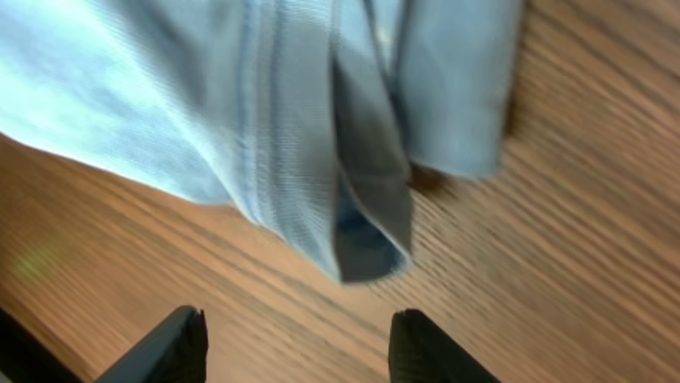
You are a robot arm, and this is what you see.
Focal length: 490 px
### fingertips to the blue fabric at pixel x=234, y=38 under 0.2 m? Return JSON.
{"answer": true}

